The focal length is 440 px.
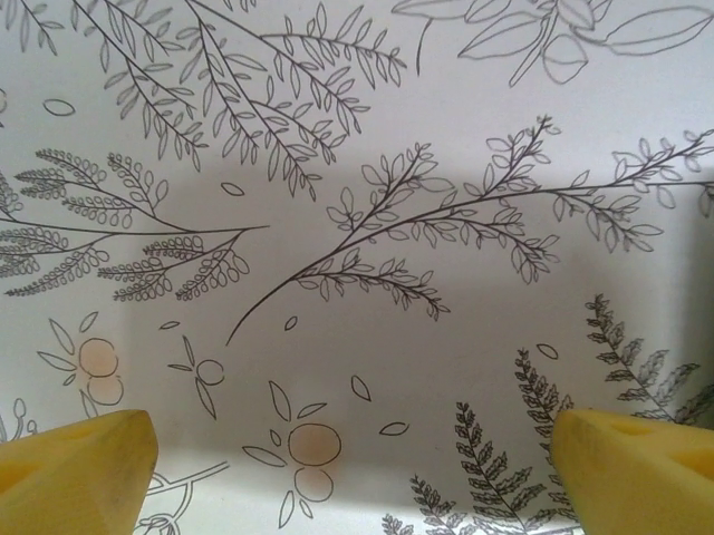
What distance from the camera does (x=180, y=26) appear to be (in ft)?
0.325

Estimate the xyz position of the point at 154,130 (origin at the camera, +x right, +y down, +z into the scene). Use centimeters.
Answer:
(-4.9, -3.2, 10.2)

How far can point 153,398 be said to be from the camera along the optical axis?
0.351 feet

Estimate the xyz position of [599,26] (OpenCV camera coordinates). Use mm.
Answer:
(50, -51, 90)

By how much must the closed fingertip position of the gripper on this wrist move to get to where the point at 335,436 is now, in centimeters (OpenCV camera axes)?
(-0.8, 0.6, 0.9)

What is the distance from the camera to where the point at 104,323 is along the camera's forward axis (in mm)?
107

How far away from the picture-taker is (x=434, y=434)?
10.0 centimetres

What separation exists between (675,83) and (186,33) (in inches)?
4.20

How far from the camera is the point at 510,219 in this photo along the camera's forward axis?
95 mm

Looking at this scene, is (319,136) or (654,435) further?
(319,136)

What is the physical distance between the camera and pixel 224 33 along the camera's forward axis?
98mm

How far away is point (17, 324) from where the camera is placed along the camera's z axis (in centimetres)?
10.9

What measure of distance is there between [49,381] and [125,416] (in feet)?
0.141

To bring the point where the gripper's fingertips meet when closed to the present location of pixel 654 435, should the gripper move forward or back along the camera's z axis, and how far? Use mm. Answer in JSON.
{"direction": "back", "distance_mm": 17}

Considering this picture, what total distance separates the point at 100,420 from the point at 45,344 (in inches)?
1.70

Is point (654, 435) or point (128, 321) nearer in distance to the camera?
point (654, 435)

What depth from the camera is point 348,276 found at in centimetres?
9.9

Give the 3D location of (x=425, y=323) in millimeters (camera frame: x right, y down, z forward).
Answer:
(15, 13, 98)

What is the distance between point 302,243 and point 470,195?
0.039 m

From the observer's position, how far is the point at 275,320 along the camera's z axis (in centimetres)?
10.2

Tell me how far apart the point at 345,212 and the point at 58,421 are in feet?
0.300

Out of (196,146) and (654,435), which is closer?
(654,435)

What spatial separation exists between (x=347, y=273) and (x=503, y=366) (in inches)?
1.61

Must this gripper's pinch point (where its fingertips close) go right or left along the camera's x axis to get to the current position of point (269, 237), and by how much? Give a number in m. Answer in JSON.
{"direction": "left", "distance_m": 0.023}

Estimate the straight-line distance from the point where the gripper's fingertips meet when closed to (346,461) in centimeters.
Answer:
1.6
